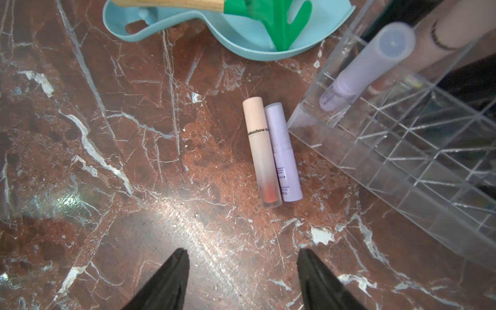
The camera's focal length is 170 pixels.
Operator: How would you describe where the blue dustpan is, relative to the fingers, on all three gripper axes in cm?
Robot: 0.2 cm to the left, 11.1 cm up, 13.8 cm forward
